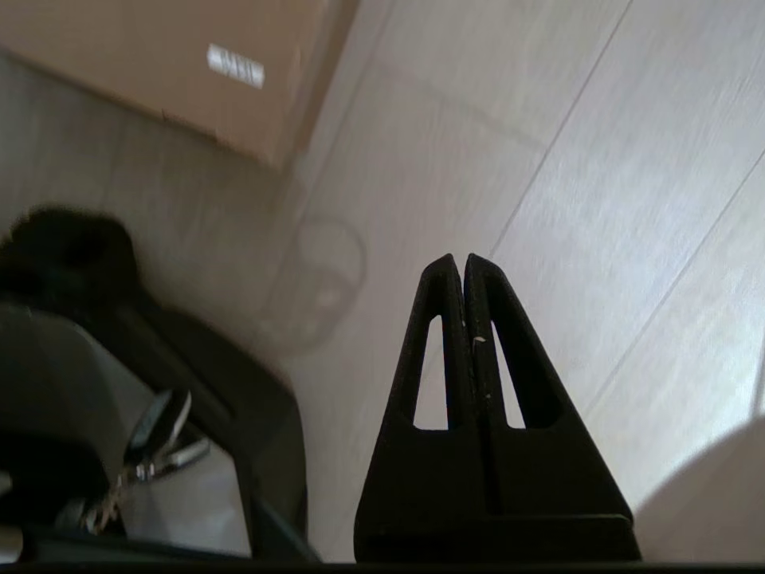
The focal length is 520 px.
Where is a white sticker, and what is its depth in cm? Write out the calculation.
Position in the image: (227, 62)
Opposite edges: (207, 54), (264, 77)
Size in pixels = √((264 − 207)² + (77 − 54)²) = 61 px
Physical size ≈ 4.3 cm
Depth = focal length × physical size ÷ size in pixels = 520 × 4.3 ÷ 61 = 36.7 cm
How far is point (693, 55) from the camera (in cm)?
49.4
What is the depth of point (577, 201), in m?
0.547
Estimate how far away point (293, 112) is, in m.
0.384
